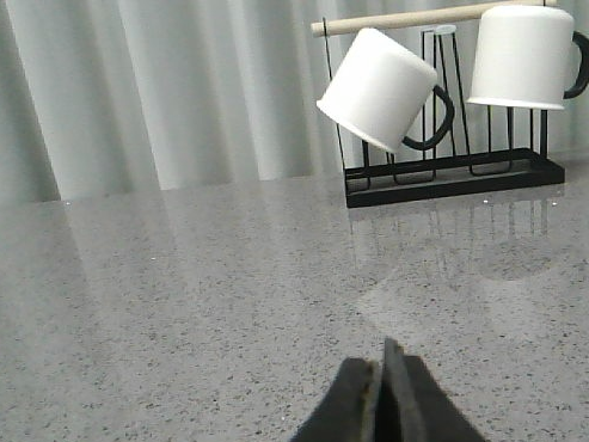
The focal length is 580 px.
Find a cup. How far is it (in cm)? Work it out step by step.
Location: (380, 88)
Edge pixels: (365, 139), (419, 57)
Size in pixels = √((419 - 365)² + (139 - 57)²) = 98 px
Real size ≈ 8.7 cm
Depth = focal length · real size / size in pixels = 580 · 8.7 / 98 = 51.5 cm
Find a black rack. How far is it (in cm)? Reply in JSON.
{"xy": [398, 188], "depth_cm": 65.2}
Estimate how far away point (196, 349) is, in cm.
35.2
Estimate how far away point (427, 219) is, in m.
0.55
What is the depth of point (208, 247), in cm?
53.5
